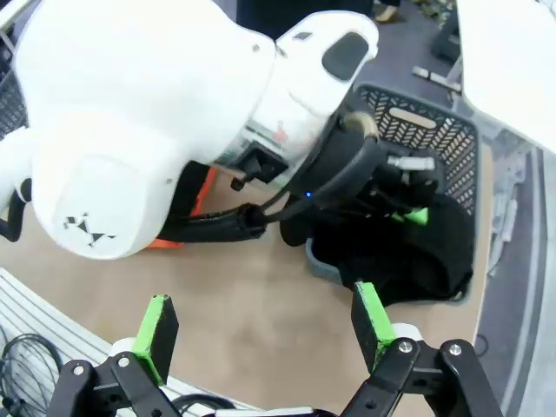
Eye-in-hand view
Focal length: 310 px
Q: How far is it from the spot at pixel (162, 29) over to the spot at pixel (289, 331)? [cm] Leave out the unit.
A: 43.0
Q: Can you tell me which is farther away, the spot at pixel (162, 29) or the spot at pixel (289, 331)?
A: spot at pixel (289, 331)
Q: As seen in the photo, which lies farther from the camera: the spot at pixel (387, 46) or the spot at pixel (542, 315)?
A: spot at pixel (387, 46)
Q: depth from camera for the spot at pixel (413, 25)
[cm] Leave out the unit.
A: 199.4
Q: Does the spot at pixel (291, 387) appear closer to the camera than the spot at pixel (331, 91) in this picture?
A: nope
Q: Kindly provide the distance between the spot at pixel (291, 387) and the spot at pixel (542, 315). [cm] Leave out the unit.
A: 161.8
